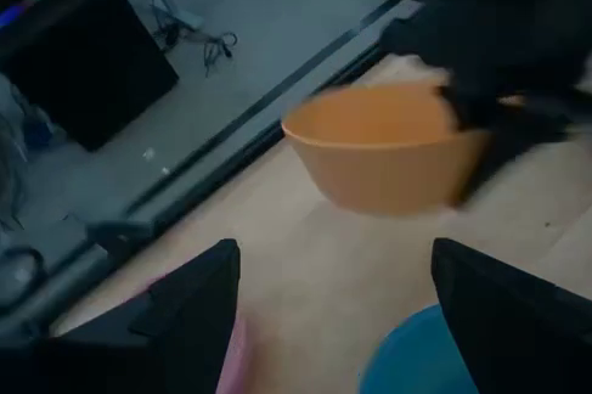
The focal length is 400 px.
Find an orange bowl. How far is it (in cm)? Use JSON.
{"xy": [385, 147], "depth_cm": 23.7}
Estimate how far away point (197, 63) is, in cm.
223.6
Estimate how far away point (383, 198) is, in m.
0.26
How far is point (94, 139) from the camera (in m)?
2.01
